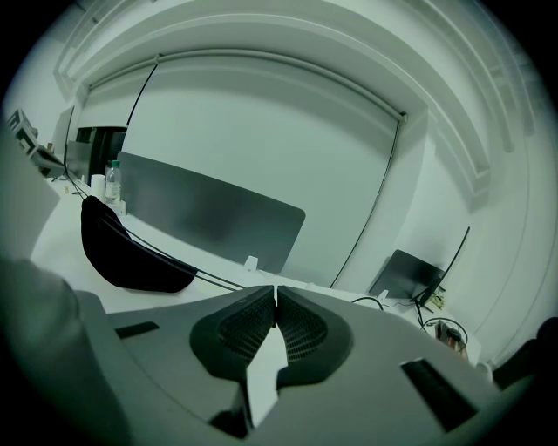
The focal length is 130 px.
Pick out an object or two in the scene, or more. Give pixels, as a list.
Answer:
- bag [123, 253]

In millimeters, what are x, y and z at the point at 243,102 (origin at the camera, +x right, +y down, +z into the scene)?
(-169, -597, 509)

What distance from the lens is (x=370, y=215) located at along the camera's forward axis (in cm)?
65.4

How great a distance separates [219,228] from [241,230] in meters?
0.073

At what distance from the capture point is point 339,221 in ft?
2.173

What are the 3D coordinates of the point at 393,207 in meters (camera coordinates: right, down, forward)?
(0.569, -0.071, 0.522)

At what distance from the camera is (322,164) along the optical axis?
0.589m

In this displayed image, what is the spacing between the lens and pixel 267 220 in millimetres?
381

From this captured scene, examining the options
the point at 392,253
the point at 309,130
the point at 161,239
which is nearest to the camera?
the point at 161,239

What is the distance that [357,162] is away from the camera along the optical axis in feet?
1.909

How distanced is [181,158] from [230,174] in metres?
0.309

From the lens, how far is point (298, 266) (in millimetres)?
728

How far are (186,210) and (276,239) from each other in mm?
307

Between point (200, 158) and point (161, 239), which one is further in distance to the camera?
point (200, 158)

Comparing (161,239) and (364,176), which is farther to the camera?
(364,176)

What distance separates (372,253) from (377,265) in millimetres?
68

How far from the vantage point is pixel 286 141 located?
1.849ft

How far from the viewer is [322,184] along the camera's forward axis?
0.613m
